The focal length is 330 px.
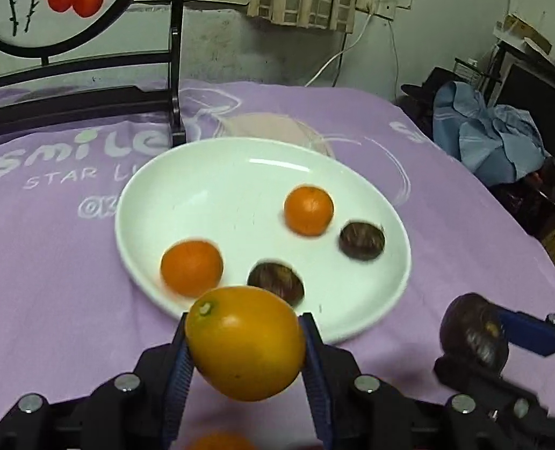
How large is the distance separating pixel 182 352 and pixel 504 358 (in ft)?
0.456

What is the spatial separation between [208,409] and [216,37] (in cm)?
102.9

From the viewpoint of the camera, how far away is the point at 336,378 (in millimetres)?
83

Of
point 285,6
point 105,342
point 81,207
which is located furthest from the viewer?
point 285,6

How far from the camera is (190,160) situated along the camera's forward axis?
0.328 m

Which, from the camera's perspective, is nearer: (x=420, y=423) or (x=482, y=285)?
(x=420, y=423)

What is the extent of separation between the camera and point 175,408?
7.8 cm

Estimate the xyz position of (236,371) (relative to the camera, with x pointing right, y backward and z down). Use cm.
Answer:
(-1.1, -8.5, 4.1)

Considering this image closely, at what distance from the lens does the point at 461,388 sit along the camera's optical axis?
0.389ft

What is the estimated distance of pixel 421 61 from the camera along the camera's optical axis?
1.193 metres

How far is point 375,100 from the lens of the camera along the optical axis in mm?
613

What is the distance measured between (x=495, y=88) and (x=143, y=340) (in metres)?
1.649

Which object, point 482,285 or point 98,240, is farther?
point 482,285

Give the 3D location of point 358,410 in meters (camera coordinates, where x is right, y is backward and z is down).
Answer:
(0.021, -0.072, 0.046)

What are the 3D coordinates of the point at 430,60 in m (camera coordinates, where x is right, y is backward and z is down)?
(0.679, -1.200, -0.714)

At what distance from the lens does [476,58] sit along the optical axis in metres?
1.259

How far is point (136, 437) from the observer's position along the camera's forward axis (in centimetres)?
6.0

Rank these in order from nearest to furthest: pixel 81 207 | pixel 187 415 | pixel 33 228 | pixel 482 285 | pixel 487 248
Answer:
1. pixel 187 415
2. pixel 33 228
3. pixel 81 207
4. pixel 482 285
5. pixel 487 248

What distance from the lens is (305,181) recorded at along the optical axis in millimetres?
361

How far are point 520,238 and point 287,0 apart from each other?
74.7 centimetres

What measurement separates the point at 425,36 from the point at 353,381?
146.1 centimetres

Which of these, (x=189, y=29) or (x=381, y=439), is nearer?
(x=381, y=439)

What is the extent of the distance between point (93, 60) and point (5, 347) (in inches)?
13.24
